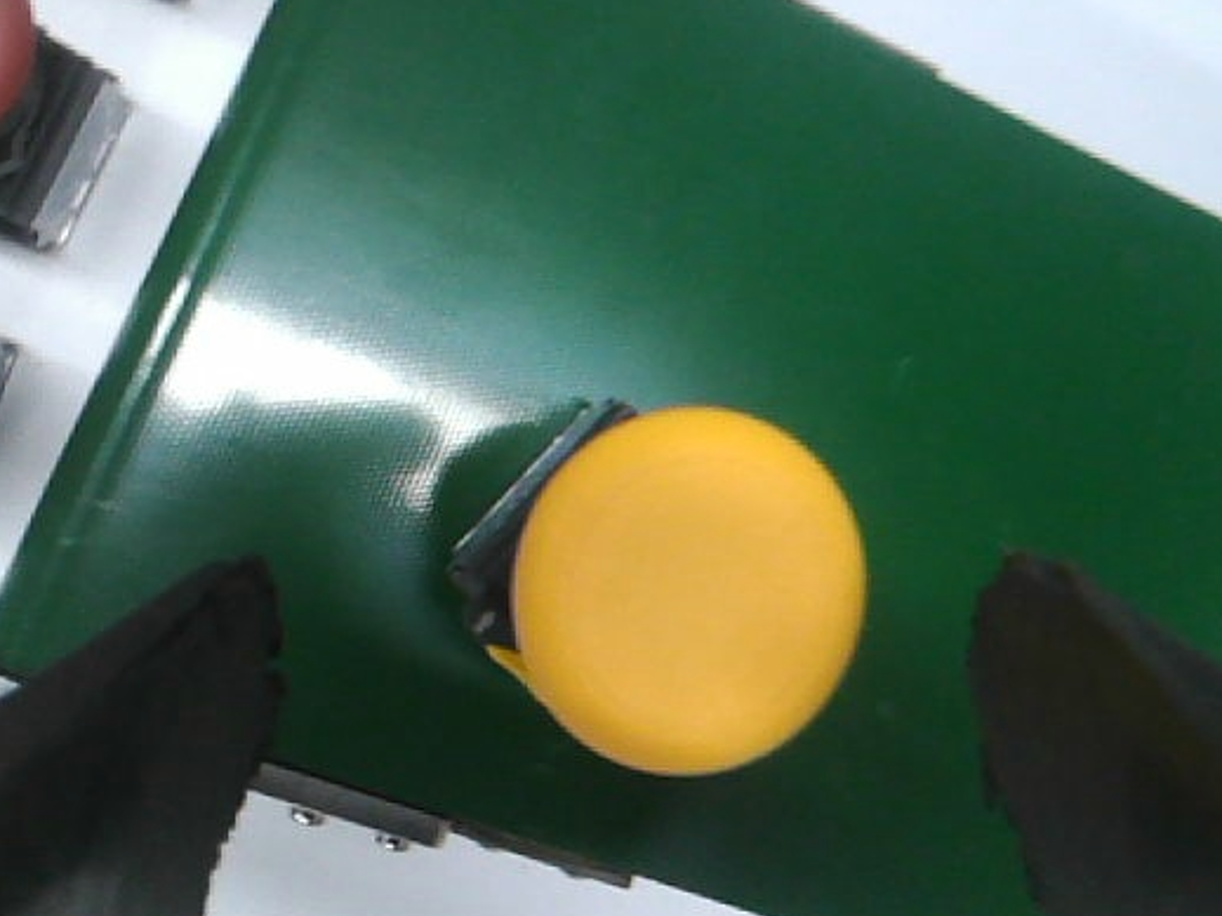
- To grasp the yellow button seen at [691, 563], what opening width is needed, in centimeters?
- Roughly 4.1 centimeters.
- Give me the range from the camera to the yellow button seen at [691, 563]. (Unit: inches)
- Roughly 5.2 inches.
